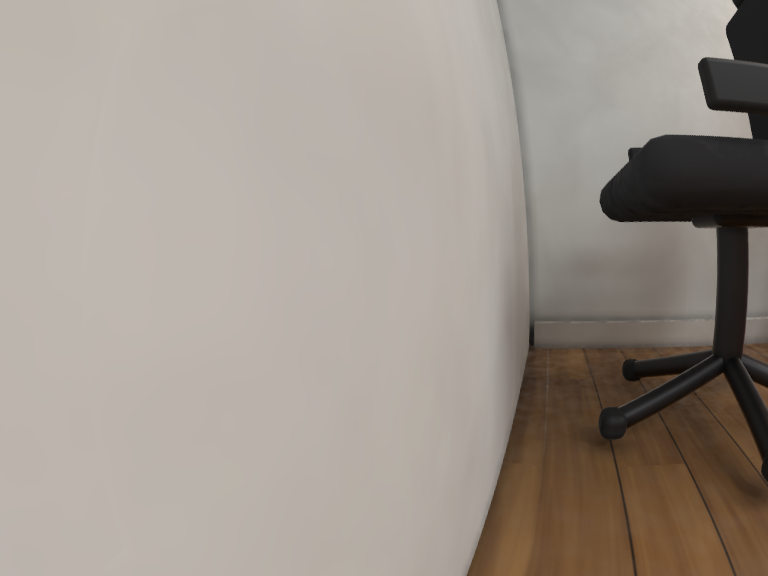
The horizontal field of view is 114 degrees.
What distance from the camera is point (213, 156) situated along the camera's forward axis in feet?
0.23

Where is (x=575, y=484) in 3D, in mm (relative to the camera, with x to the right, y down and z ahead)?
(294, 302, 488)

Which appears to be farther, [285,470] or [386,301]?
[386,301]

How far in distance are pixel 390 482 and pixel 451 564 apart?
0.20 metres

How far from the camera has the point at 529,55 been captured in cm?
117.9

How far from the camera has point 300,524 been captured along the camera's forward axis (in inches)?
3.63

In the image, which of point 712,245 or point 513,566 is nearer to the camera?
point 513,566

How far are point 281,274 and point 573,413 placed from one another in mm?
824

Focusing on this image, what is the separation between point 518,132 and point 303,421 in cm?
137.7

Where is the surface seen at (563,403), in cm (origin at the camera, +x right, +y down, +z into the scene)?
(41.3, 26.6, 79.3)

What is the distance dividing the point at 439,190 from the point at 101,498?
216 millimetres

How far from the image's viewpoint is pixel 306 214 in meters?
0.10

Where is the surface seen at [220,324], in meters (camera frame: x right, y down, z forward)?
(-0.033, 0.007, 0.073)

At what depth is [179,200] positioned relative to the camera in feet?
0.21

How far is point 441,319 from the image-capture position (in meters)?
0.22

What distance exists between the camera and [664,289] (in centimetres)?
109.3

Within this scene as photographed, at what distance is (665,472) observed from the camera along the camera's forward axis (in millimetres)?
453

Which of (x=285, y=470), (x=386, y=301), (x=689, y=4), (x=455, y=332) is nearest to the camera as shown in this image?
(x=285, y=470)

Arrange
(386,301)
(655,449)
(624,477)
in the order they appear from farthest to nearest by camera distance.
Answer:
(655,449), (624,477), (386,301)

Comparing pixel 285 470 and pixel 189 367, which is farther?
pixel 285 470

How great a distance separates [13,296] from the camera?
3.5 cm

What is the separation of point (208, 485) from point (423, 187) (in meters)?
0.17

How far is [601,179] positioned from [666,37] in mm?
667
